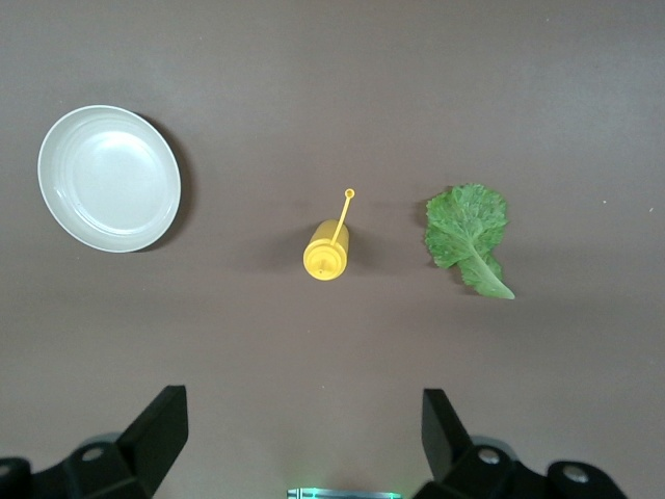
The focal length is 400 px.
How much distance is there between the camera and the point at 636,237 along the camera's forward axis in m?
0.557

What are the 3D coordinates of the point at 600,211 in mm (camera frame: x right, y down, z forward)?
(366, -55, 550)

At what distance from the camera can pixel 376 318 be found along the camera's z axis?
0.602 meters

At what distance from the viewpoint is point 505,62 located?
512 mm

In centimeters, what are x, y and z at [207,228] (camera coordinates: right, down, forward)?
(-18.5, -3.4, 58.0)

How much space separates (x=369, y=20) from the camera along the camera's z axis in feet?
1.661

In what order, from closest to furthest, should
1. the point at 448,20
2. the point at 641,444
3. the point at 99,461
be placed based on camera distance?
the point at 99,461 → the point at 448,20 → the point at 641,444

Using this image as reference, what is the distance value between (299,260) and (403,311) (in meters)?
0.171

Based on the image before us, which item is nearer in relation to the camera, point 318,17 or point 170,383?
point 318,17

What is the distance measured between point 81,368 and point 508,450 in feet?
2.310

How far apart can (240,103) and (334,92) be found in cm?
12.6

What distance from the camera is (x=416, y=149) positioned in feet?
1.777

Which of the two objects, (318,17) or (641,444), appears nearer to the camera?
(318,17)

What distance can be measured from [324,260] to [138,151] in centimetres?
32.4

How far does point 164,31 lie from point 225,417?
57.6 centimetres

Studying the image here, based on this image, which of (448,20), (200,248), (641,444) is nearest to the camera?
(448,20)

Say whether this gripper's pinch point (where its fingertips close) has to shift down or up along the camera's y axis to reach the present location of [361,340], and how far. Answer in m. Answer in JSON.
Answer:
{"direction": "down", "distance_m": 0.075}

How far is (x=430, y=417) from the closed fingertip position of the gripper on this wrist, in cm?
5.2

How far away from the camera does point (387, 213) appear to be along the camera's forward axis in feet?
1.851

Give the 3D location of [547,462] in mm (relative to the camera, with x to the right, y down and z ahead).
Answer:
(346, 343, 649)

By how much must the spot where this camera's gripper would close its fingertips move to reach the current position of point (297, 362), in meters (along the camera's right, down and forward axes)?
(-0.048, 0.112, 0.461)

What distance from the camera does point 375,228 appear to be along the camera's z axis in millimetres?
570

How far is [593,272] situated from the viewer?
571 millimetres

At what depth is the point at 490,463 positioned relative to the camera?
0.101 m

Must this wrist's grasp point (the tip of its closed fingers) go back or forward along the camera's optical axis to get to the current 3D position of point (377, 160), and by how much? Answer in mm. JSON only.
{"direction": "forward", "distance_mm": 383}

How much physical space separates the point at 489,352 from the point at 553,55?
0.418 m
